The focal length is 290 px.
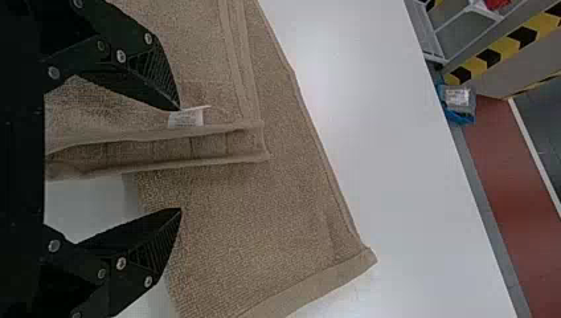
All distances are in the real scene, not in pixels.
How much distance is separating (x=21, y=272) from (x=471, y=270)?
397 mm

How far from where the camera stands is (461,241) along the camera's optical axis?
34.1 cm

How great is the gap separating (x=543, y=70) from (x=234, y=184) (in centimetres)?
269.6

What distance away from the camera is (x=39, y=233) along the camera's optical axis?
0.302 ft

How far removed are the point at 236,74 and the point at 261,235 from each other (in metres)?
0.148

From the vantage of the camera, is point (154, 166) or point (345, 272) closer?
point (154, 166)

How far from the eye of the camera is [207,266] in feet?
0.681

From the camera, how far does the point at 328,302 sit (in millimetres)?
243

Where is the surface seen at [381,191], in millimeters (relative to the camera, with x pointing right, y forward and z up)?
(106, 314, -37)

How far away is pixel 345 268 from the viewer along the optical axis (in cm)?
25.7

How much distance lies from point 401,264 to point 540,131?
10.202 ft

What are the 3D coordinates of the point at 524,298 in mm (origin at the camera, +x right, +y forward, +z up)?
(1360, 1618, -799)

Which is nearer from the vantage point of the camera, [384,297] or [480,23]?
[384,297]

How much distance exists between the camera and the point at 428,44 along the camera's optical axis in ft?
6.601

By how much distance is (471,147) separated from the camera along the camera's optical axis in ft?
6.383

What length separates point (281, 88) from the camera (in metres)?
0.292

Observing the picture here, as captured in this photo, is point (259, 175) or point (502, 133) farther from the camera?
point (502, 133)

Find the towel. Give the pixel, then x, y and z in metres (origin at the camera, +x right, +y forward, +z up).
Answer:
(245,219), at (-0.032, 0.233, -0.050)
